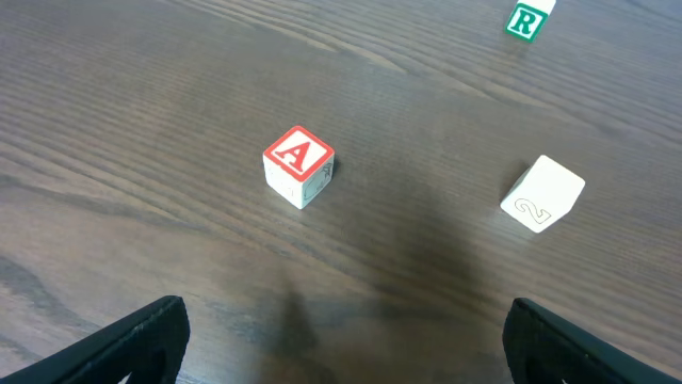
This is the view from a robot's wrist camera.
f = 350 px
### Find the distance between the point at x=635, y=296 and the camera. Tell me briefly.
That's 0.206 meters.

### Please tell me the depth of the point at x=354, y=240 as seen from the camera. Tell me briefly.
Its depth is about 0.205 meters.

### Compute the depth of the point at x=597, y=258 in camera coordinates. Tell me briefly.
0.216 meters from the camera.

